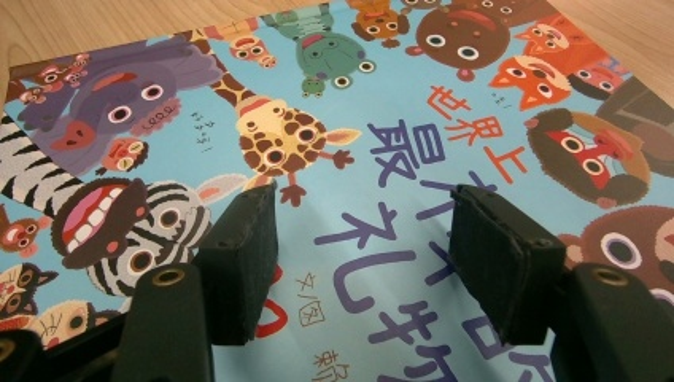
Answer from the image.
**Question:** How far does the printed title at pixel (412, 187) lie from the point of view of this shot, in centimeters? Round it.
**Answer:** ~12 cm

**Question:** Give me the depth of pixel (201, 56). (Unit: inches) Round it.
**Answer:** ~6 in

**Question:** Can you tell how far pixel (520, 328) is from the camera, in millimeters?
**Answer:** ~68 mm

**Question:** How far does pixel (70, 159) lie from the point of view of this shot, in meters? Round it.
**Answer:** ~0.13 m

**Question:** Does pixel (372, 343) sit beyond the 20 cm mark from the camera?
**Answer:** No

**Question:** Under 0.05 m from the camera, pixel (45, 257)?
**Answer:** No

